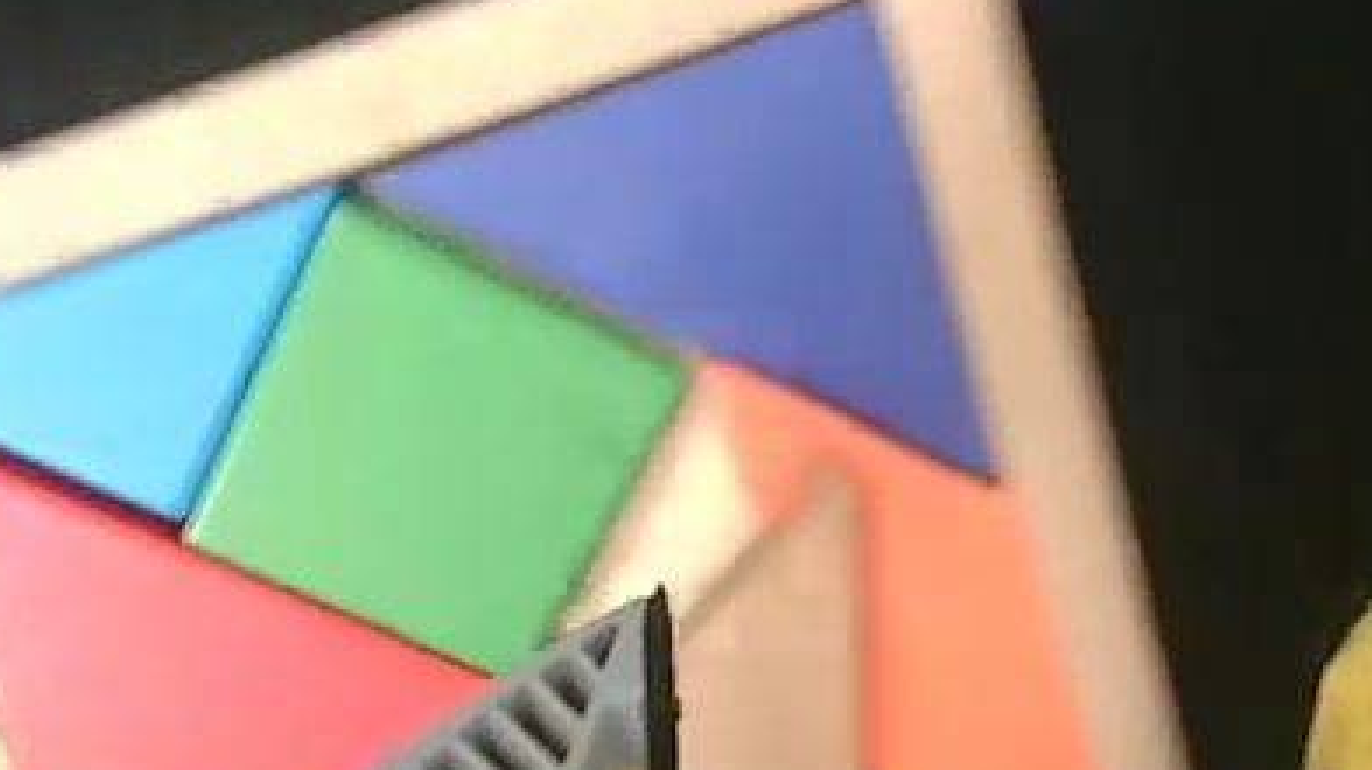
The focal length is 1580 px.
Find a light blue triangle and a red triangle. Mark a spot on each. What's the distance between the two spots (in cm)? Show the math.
Light blue triangle: pixel (75, 358), depth ≈ 14.7 cm
Red triangle: pixel (127, 691), depth ≈ 15.5 cm
Offset in the image plane ≈ 3.2 cm
Depth offset = 15.5 − 14.7 = 0.8 cm
Straight-line distance = √(offset in the image plane² + depth offset²) = √(3.2² + 0.8²) = 3.3 cm
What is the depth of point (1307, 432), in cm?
16.7
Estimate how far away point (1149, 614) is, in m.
0.17
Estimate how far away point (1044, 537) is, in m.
0.17
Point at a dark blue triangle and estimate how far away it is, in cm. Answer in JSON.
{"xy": [722, 218], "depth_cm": 15.2}
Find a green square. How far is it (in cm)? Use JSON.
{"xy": [425, 446], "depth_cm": 15.4}
